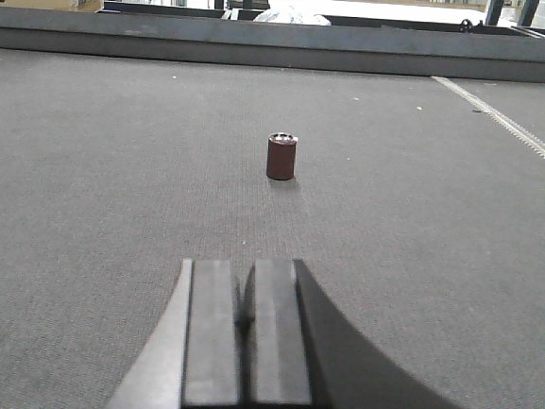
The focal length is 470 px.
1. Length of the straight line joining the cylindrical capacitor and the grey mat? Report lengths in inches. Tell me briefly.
roughly 7.6 inches
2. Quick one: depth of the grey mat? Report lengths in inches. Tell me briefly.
Looks like 16.9 inches.
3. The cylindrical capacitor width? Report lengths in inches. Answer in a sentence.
It measures about 1.1 inches.
